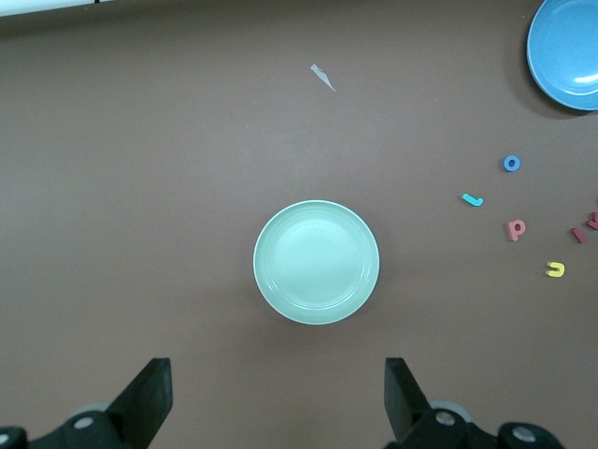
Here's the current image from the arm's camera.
**What about the green plate at (316, 257), within 90 cm of the jaw tips?**
Yes.

